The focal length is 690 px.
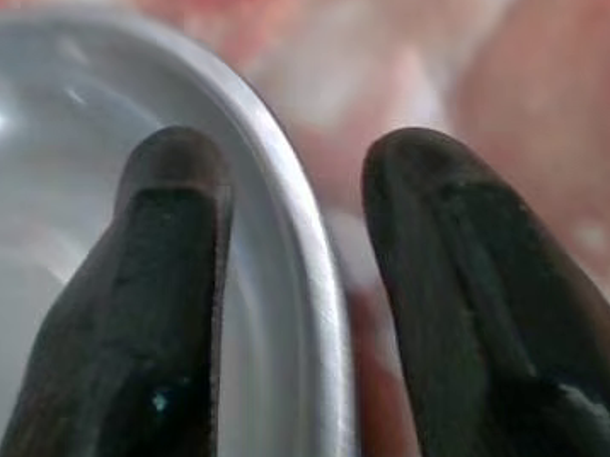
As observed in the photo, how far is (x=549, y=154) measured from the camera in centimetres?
13.9

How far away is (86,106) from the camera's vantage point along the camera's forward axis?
0.169 meters

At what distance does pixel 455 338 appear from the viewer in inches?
2.70

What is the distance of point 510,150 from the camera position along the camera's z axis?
0.142 metres

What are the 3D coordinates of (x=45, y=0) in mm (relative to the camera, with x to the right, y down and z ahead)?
(-87, -75, 218)

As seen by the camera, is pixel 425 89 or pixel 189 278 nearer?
pixel 189 278

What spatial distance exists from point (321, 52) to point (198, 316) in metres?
0.119

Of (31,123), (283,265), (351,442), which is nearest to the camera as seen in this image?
(351,442)

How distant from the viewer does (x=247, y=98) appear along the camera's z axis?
0.147 m

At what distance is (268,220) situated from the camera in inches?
5.50

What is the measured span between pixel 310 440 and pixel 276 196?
0.049 meters

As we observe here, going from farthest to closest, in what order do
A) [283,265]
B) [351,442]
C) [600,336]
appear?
[283,265] > [351,442] > [600,336]

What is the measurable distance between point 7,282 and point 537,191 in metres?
0.120

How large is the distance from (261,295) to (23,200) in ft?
0.240

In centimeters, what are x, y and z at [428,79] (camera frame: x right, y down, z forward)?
(2.7, -3.4, 15.7)

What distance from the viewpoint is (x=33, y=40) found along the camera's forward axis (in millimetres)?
171

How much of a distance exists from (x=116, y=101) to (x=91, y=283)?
108 millimetres

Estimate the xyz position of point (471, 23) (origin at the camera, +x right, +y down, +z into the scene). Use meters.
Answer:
(0.038, -0.048, 0.162)

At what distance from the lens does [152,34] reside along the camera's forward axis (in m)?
0.156

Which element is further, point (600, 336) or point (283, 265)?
point (283, 265)

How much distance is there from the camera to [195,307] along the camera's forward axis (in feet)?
0.210

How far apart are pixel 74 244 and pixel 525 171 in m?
0.099
